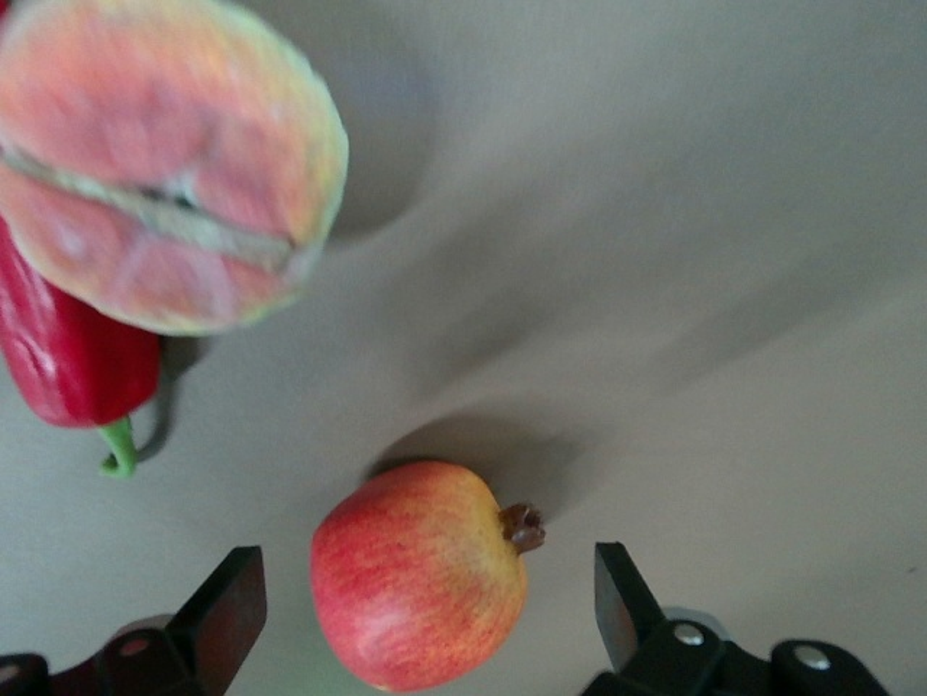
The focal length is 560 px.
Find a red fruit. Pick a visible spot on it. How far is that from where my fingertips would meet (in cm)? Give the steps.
Where the fingertips would meet: at (430, 554), depth ~ 16.4 cm
Red fruit: at (416, 566), depth ~ 17.2 cm
Ahead = object depth - fingertip depth = 17.2 - 16.4 = 0.8 cm
Right of the fingertips ~ -0.5 cm
Down from the fingertips ~ 0.7 cm
Straight-line distance = sqrt(ahead**2 + right**2 + down**2) = sqrt(0.8**2 + (-0.5)**2 + 0.7**2) = 1.2 cm
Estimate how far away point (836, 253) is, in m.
0.190
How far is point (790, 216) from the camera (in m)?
0.183
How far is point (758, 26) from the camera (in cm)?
15.6
